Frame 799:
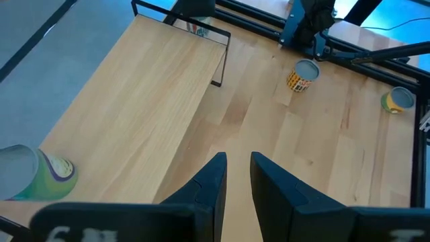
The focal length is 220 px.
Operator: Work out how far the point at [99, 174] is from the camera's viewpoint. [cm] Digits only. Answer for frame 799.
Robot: 32.0
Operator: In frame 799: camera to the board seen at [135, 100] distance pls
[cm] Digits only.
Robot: 36.9
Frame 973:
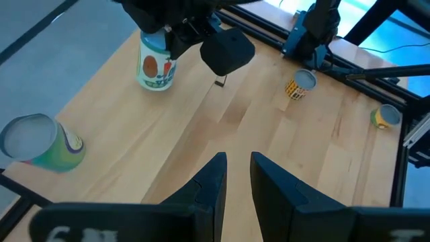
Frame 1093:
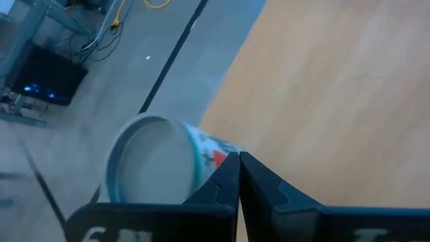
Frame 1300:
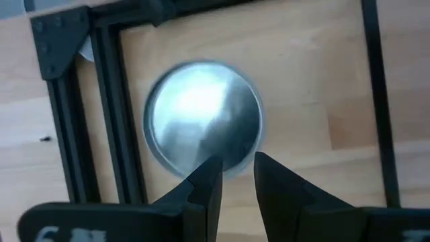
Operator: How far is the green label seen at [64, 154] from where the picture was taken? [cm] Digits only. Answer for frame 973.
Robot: 28.7
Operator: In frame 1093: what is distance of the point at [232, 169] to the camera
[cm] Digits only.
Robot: 8.3
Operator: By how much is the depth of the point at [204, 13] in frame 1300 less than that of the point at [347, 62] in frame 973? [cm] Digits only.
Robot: 47.6
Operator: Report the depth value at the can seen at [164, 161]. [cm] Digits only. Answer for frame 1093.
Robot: 11.7
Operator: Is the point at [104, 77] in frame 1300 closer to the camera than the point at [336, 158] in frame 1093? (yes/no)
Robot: No
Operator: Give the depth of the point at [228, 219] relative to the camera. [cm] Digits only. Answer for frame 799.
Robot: 45.0
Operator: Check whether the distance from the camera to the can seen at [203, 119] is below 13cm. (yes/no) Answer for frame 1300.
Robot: No
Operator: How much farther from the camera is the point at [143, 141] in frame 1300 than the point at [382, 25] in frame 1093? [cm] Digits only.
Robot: 7.1
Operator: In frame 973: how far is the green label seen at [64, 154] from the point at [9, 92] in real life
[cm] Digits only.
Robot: 155.4
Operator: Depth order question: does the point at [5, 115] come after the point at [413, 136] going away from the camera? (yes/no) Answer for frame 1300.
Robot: Yes
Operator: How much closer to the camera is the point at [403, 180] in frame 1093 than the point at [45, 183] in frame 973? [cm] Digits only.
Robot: 19.0
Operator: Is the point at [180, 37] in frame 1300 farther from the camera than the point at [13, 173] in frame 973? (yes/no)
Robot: No
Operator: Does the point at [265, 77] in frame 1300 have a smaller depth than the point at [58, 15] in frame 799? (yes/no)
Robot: Yes
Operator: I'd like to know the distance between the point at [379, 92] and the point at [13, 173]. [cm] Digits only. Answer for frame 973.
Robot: 87.7
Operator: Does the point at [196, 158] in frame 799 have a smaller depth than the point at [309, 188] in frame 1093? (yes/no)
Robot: No
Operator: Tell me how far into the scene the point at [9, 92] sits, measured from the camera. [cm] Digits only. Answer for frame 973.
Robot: 135.5
